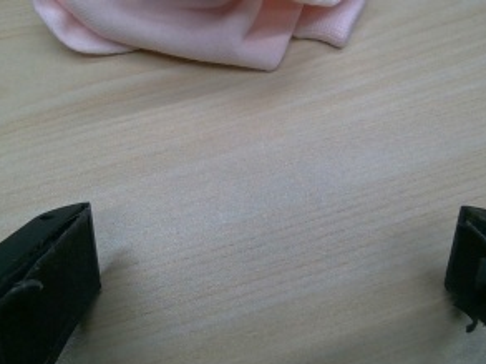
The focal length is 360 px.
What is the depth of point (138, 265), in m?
0.102
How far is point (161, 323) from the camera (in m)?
0.095
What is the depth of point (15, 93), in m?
0.129
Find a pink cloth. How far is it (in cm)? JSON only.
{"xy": [211, 25], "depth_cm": 12.4}
